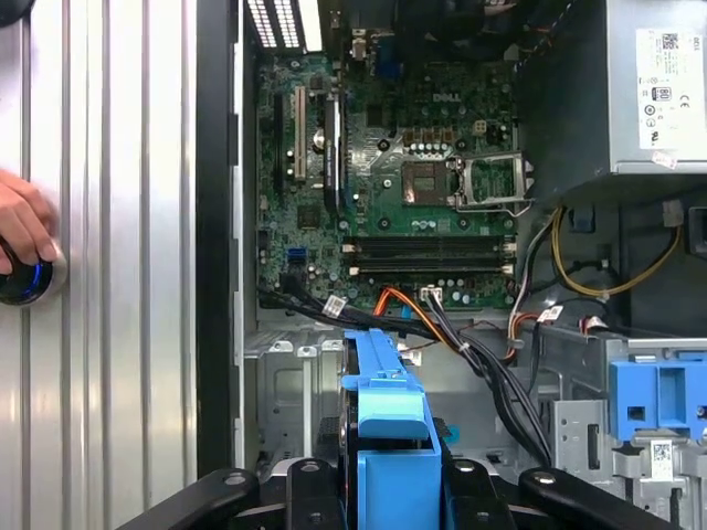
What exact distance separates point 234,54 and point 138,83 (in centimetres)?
23.0

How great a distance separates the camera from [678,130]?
276 millimetres

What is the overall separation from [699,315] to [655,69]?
0.613 feet

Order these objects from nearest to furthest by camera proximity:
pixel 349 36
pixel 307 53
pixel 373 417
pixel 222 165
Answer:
1. pixel 373 417
2. pixel 222 165
3. pixel 349 36
4. pixel 307 53

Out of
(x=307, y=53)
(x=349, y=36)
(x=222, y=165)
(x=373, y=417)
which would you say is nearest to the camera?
(x=373, y=417)

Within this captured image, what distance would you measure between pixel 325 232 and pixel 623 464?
287mm

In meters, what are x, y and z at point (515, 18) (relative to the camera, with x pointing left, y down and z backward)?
(-0.117, -0.180, -0.310)

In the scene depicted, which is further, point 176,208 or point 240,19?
point 176,208

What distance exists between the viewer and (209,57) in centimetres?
25.9

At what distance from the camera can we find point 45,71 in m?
0.44

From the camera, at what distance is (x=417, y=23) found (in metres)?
0.32

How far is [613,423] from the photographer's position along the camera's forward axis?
0.27 metres

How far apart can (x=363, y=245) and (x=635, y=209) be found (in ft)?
0.84

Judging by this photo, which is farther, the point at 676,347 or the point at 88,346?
the point at 88,346

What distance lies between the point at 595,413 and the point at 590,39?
0.25 m

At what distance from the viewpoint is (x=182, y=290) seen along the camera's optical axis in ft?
1.41

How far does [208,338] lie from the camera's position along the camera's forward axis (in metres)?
0.26

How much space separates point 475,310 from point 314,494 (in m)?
0.34

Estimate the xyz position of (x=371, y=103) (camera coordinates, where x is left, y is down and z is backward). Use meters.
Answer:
(-0.020, -0.159, -0.418)

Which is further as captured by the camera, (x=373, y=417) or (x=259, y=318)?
(x=259, y=318)

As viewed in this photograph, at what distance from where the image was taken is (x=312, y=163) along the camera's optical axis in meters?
0.41

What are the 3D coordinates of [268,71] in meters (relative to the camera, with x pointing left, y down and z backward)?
(0.078, -0.191, -0.418)

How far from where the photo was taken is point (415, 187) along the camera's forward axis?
0.41 metres
